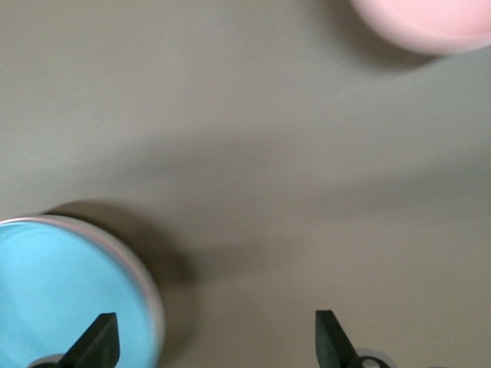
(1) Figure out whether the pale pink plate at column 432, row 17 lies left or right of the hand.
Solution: right
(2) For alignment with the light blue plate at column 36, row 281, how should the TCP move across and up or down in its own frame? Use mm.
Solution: 177 left / 38 down
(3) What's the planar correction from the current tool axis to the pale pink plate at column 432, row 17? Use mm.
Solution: 144 right / 172 up
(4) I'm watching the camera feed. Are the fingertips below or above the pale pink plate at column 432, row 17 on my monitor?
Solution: below
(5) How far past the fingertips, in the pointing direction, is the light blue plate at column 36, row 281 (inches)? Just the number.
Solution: 5.7
